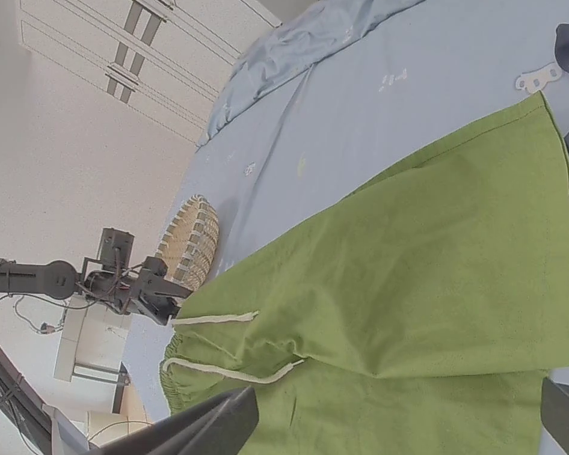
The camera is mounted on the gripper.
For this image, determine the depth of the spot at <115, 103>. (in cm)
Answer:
227.4 centimetres.
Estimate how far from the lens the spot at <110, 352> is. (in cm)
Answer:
315.3 centimetres.
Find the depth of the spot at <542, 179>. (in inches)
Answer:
6.5 inches.
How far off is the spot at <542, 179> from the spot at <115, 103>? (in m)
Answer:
2.728 metres.
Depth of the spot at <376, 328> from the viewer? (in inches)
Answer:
8.9 inches.
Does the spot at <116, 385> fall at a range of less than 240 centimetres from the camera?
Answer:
No.
